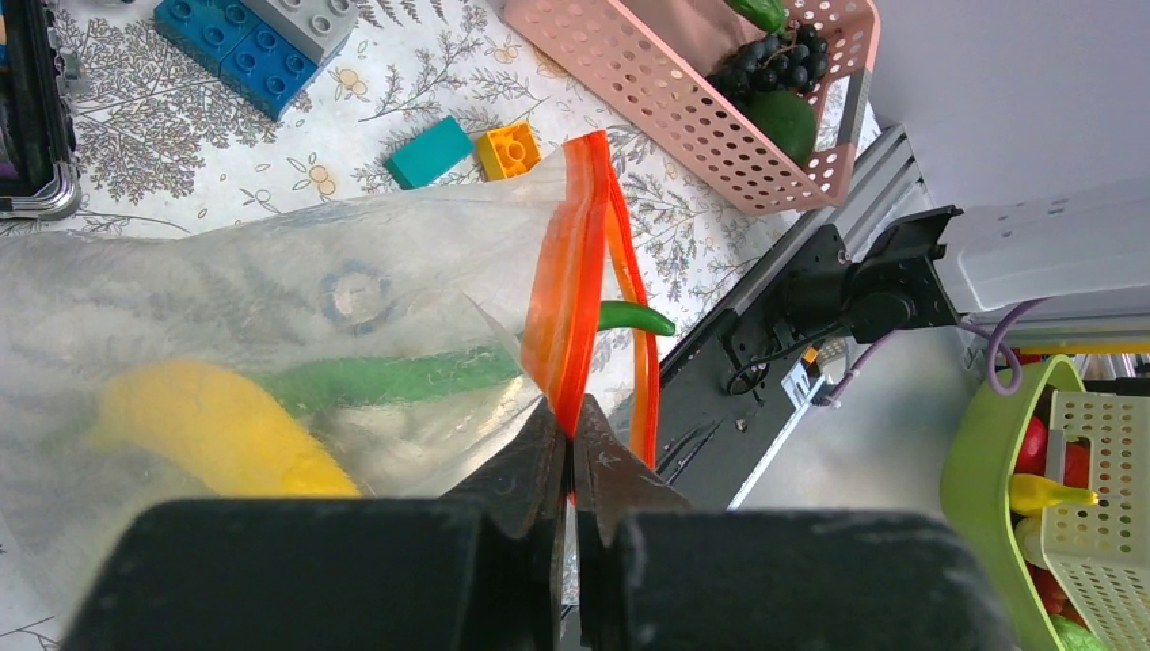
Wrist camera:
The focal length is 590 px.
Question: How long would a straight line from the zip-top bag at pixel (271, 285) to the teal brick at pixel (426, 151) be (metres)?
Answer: 0.116 meters

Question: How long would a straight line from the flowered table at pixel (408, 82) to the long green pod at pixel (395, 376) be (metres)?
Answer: 0.180 meters

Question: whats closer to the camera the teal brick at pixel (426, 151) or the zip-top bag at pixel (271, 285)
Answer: The zip-top bag

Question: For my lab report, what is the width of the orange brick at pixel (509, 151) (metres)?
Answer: 0.039 meters

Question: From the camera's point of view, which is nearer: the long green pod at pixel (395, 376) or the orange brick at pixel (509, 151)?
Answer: The long green pod

